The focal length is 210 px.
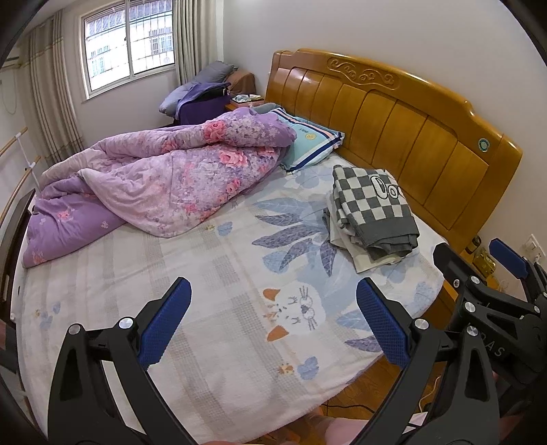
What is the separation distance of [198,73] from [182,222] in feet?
8.01

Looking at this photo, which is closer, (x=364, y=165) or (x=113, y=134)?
(x=364, y=165)

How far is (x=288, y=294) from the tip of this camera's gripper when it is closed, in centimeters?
49.3

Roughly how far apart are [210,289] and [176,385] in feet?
1.03

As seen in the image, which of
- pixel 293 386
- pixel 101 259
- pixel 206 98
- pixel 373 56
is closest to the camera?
pixel 293 386

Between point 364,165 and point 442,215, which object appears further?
point 364,165

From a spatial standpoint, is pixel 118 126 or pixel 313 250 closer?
pixel 313 250

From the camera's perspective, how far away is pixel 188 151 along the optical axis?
846 millimetres

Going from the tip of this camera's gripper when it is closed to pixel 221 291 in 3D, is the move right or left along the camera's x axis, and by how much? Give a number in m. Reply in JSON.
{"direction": "left", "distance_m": 0.161}

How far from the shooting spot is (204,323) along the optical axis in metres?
0.51

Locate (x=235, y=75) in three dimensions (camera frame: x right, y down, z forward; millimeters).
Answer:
(-447, -1638, 1925)

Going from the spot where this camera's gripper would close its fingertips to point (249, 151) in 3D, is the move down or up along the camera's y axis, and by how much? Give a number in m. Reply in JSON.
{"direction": "up", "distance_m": 0.332}

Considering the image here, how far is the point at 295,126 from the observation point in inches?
46.81

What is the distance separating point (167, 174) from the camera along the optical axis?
77.4 centimetres

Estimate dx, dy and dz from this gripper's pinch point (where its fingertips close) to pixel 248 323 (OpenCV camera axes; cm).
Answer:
(-7.3, 24.5, 38.7)

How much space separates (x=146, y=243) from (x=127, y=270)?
13.3 cm

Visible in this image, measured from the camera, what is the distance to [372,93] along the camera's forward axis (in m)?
0.82

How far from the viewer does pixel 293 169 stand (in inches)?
39.96

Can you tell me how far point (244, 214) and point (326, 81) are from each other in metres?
0.95

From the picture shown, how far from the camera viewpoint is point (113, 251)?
0.65 metres

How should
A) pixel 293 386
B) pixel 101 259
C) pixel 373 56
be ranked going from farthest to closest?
pixel 373 56 > pixel 101 259 > pixel 293 386

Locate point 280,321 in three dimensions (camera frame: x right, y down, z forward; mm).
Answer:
(14, 279, 527)

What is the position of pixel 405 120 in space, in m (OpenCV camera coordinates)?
(0.588, -0.448, 0.724)

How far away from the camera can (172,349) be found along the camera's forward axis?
17.24 inches

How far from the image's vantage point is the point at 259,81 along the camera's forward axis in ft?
6.09

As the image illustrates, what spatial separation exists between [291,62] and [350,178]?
3.716 feet

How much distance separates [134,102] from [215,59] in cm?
129.5
